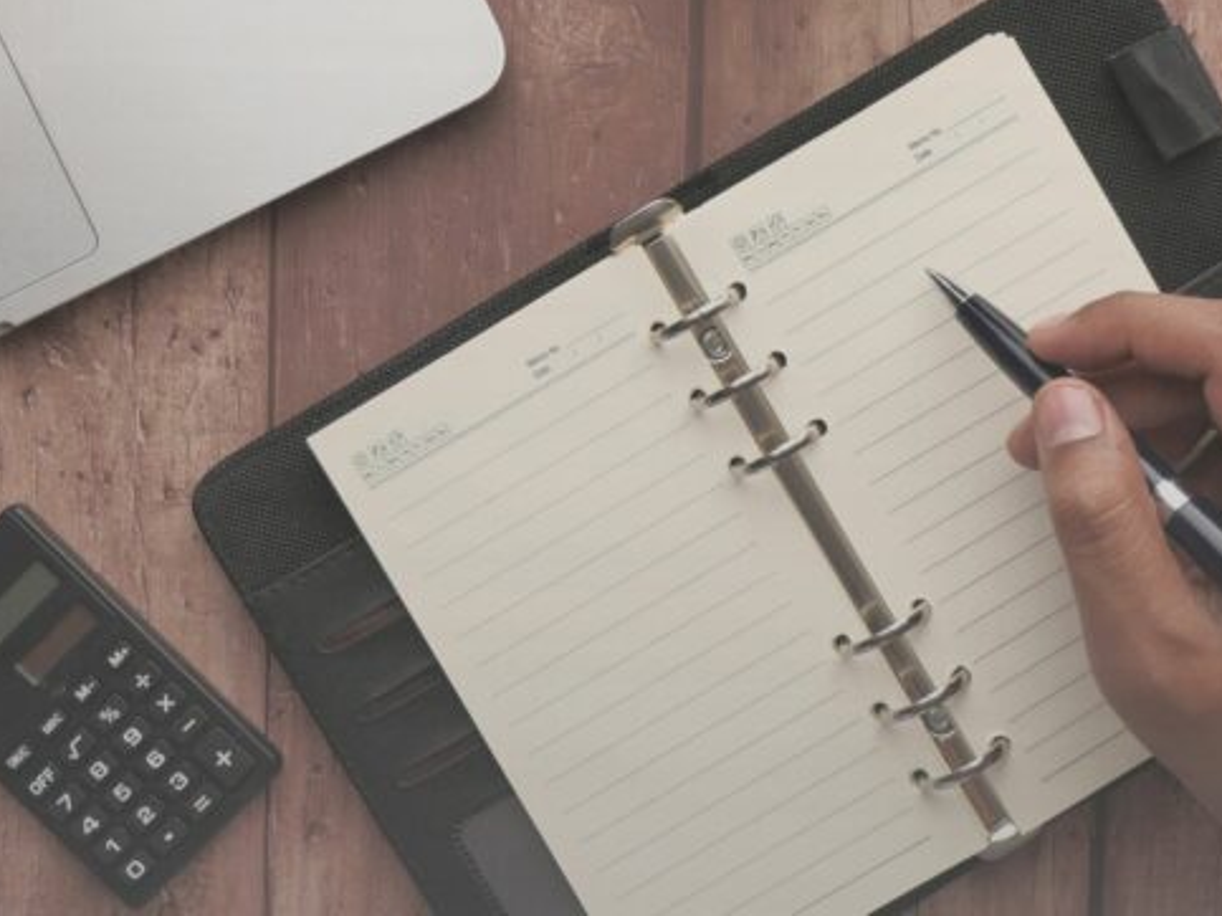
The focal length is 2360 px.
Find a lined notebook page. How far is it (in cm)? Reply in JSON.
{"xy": [944, 388], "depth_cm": 56.7}
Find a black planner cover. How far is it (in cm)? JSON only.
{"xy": [360, 608], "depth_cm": 57.8}
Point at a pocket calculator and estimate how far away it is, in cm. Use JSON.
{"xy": [77, 704], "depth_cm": 59.1}
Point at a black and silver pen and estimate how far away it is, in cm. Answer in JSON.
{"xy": [1203, 527], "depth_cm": 52.4}
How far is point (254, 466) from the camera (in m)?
0.580
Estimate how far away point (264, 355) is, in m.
0.595
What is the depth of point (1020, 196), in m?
0.565
